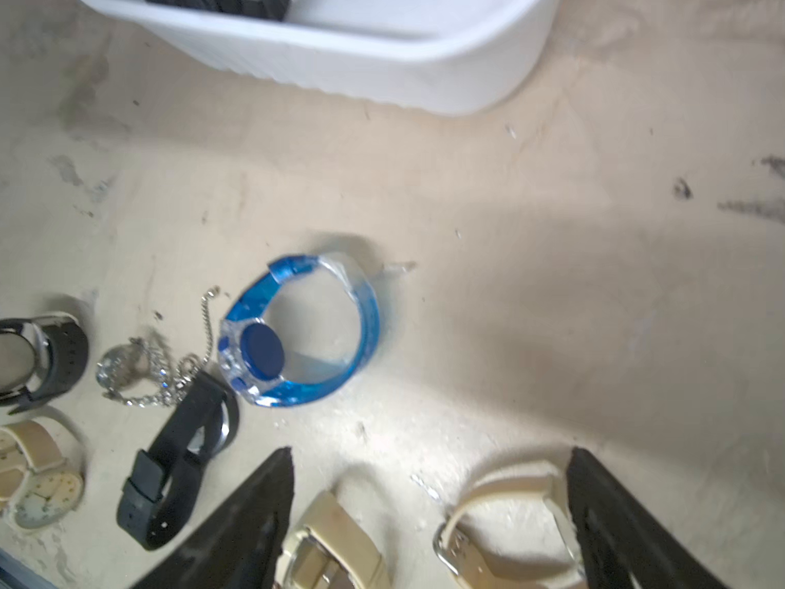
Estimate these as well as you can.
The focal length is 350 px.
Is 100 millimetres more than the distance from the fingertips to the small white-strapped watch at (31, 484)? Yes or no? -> No.
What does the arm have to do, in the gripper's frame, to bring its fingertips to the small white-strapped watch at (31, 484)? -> Left: 242 millimetres, down: 109 millimetres, forward: 69 millimetres.
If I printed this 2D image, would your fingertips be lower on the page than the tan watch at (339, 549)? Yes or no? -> No.
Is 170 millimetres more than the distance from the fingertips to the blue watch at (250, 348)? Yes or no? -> Yes.
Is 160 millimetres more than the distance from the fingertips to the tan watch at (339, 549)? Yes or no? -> Yes.
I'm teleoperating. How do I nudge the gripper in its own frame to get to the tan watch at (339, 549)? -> Left: 41 millimetres, down: 79 millimetres, forward: 24 millimetres.
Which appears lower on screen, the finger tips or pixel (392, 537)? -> Pixel (392, 537).
